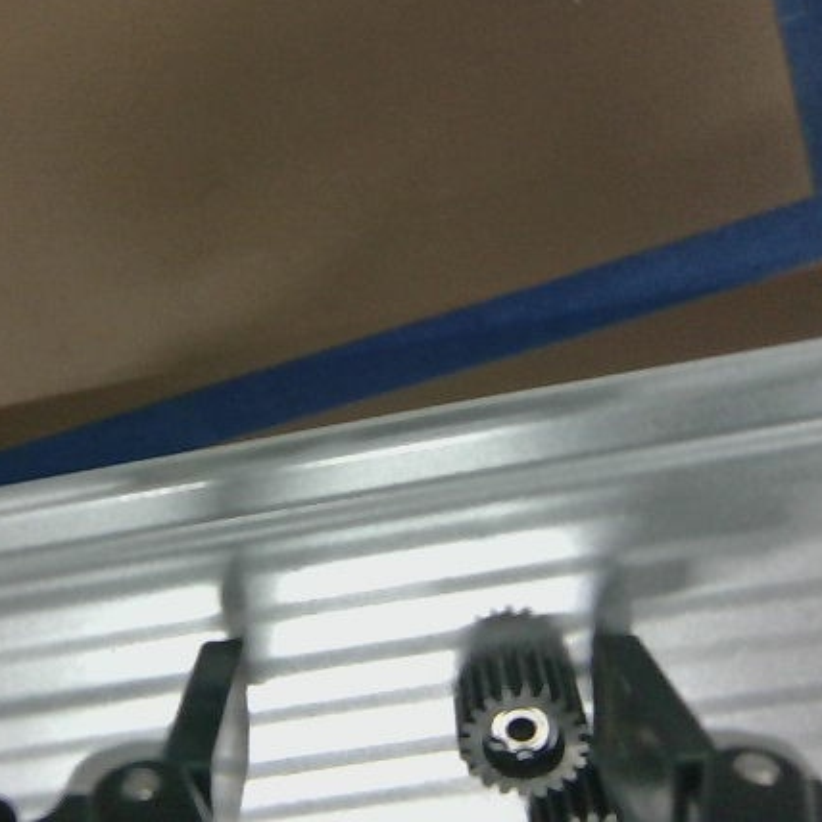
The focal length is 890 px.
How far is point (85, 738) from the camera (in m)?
0.166
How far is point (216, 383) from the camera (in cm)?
15.1
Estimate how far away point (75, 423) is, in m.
0.154
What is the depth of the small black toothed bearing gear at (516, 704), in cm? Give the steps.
True span ≈ 2.1 cm
Endpoints: (456, 710), (578, 698)
Span in the image = √((578 - 456)² + (710 - 698)²) = 123 px
Distance from the camera = focal length · true span / span in the image = 890 · 2.1 / 123 = 15.2 cm
